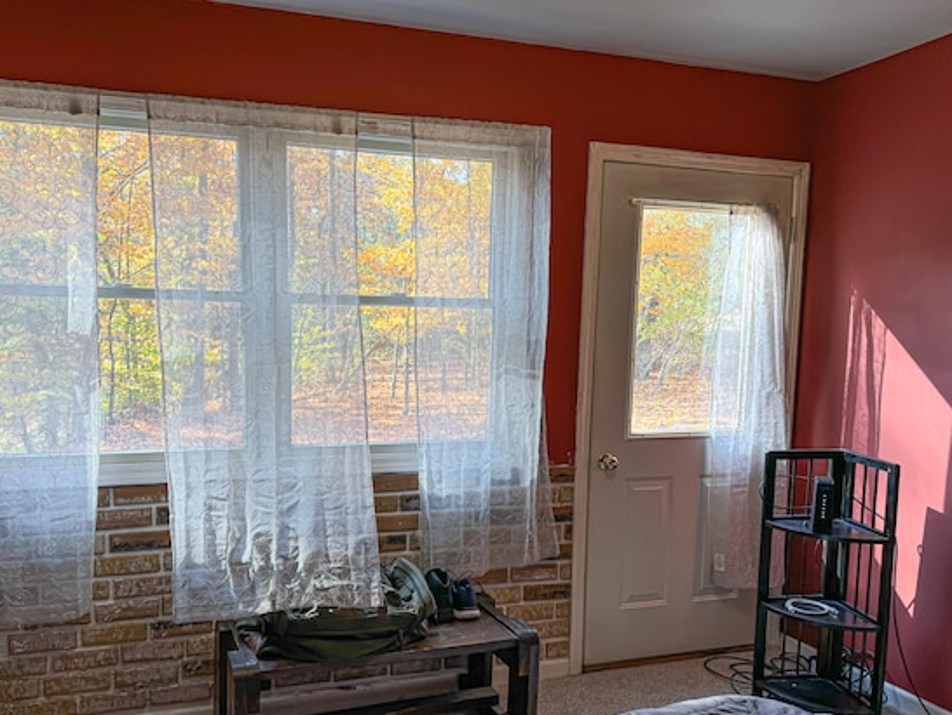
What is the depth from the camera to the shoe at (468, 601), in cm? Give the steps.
Edges: (465, 578), (466, 619)
Physical size across the view ≈ 14.5 cm
Size in the image = √((466 - 465)² + (619 - 578)²) = 41 px
Focal length ≈ 790 px
Depth = focal length · physical size / size in the image = 790 · 14.5 / 41 = 279.4 cm
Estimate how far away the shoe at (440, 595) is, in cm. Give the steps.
Edges: (434, 568), (449, 620)
Physical size across the view ≈ 18.9 cm
Size in the image = √((449 - 434)² + (620 - 568)²) = 54 px
Depth = focal length · physical size / size in the image = 790 · 18.9 / 54 = 276.5 cm
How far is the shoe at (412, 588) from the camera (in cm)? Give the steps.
Edges: (398, 557), (425, 619)
Physical size across the view ≈ 23.0 cm
Size in the image = √((425 - 398)² + (619 - 557)²) = 68 px
Depth = focal length · physical size / size in the image = 790 · 23.0 / 68 = 267.2 cm
